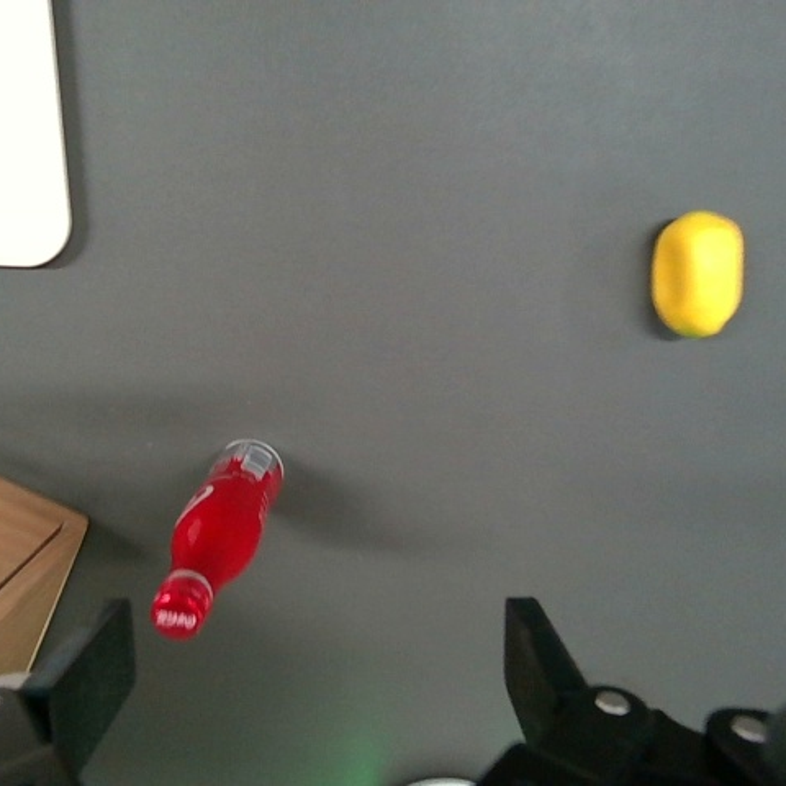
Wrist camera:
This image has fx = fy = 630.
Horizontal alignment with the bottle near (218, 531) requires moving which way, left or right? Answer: Left.
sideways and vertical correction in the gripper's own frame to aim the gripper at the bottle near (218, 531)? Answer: Left by 66 millimetres and down by 50 millimetres.
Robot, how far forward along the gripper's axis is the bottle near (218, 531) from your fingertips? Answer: 197 millimetres.
